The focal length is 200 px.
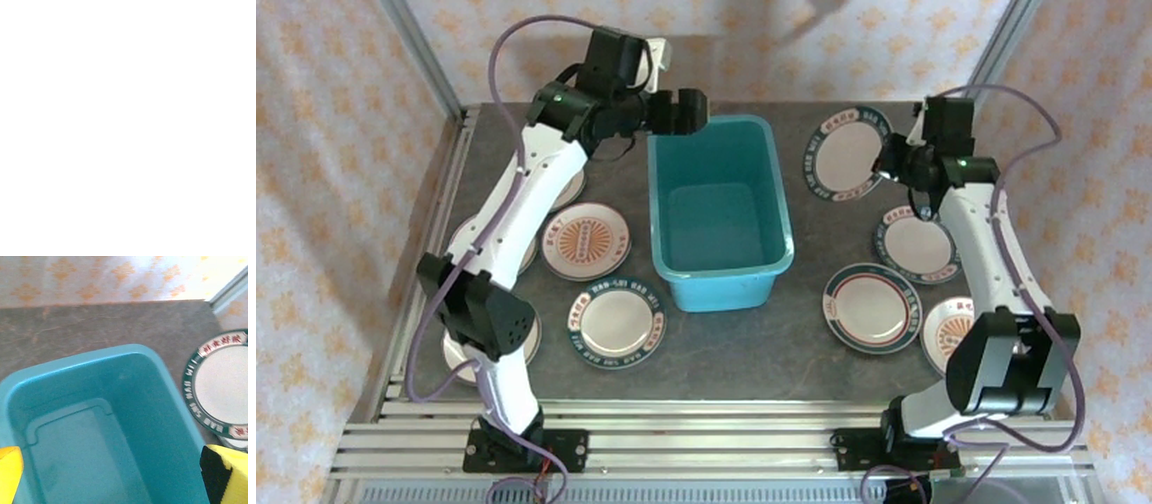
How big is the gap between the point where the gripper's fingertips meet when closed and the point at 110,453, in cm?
32.3

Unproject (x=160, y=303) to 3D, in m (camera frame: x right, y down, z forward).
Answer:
(0.107, -0.229, 0.621)

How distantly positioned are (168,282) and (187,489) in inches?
19.62

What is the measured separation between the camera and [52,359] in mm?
423

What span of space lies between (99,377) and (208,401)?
0.20 meters

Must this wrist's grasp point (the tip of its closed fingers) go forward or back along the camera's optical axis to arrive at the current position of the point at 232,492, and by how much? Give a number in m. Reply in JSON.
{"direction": "back", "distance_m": 0.021}

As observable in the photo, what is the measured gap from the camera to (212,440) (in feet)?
1.69

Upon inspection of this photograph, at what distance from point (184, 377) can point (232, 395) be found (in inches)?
3.31

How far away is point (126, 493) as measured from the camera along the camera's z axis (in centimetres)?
38.2

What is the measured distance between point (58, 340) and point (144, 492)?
1.188ft

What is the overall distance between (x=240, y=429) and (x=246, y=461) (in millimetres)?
310

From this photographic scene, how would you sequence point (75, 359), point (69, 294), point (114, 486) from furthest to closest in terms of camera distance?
1. point (69, 294)
2. point (114, 486)
3. point (75, 359)

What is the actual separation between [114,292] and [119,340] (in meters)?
0.13

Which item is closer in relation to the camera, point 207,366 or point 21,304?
point 207,366

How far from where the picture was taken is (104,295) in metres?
0.51

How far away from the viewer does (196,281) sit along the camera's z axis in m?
0.61

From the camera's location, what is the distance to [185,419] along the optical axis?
0.28 metres

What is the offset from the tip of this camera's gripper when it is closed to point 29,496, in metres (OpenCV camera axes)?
(-0.079, 0.070, 0.082)

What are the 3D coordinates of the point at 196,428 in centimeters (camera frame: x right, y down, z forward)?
(9.5, 6.5, 27.8)

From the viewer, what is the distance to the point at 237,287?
26.43 inches

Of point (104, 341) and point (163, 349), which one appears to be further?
point (163, 349)

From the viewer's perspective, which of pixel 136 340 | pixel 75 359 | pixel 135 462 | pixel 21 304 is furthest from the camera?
pixel 136 340

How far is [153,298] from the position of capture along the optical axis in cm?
60.7

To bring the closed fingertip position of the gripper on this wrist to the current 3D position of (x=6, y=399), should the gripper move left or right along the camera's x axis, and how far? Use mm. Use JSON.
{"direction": "left", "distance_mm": 113}

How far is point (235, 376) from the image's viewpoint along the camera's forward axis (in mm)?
357

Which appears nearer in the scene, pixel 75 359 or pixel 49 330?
pixel 75 359

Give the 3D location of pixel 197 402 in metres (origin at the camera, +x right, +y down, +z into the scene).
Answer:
(0.126, 0.039, 0.363)
